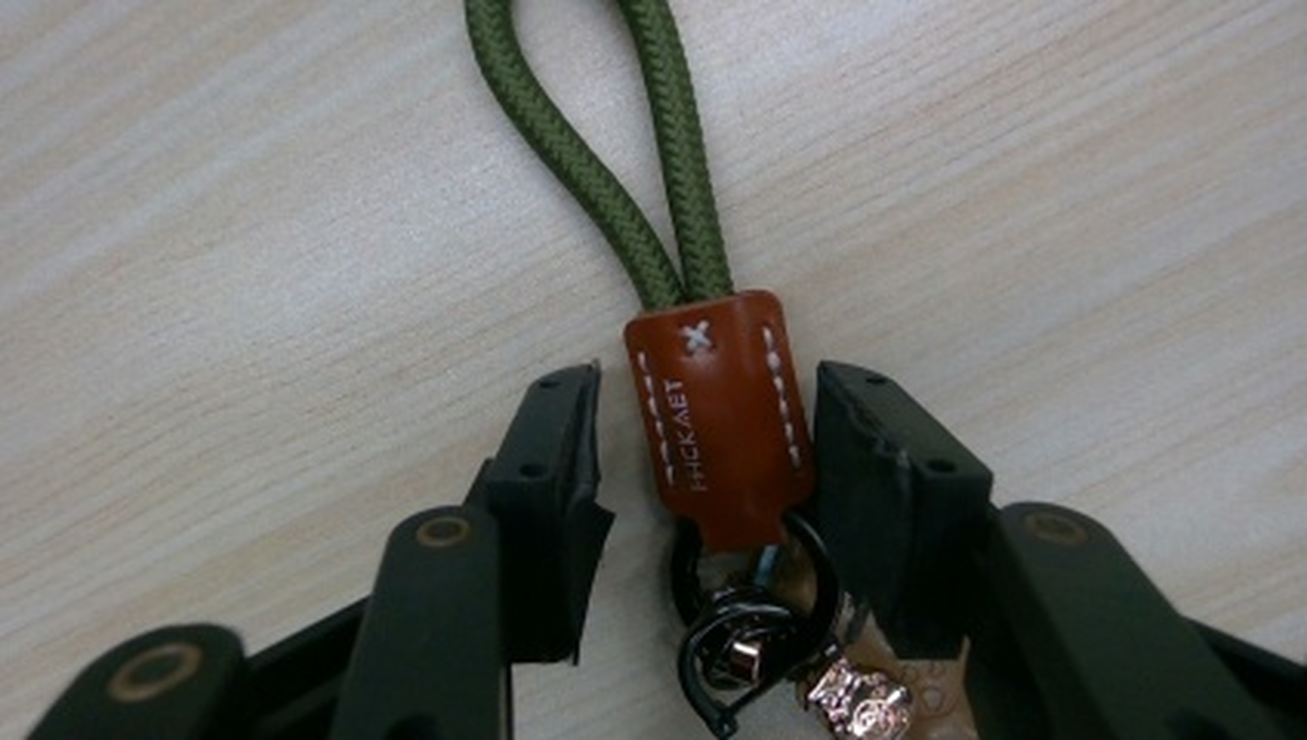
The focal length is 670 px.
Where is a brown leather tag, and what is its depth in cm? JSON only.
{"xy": [725, 417], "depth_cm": 9.8}
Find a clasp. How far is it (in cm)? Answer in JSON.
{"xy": [756, 618], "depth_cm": 9.3}
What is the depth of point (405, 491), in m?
0.11
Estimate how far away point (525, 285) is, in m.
0.11
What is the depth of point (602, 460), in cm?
11.2
